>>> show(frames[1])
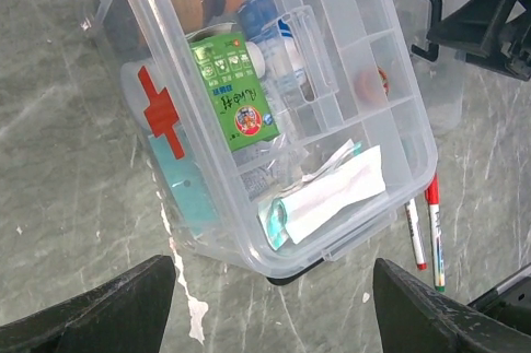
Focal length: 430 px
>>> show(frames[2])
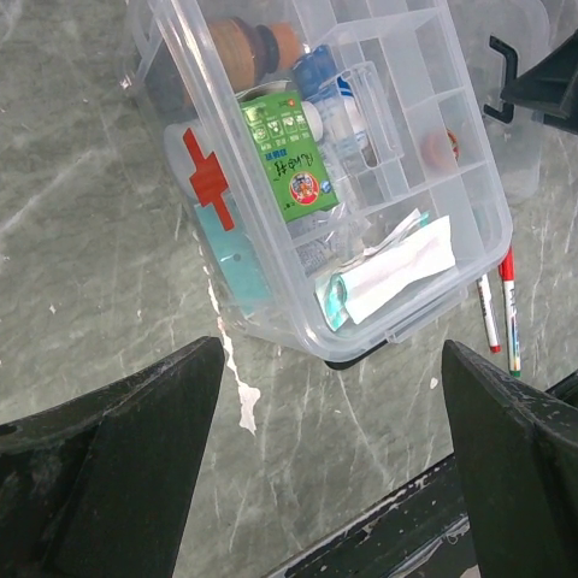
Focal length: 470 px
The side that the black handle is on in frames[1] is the right.
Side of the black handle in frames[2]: right.
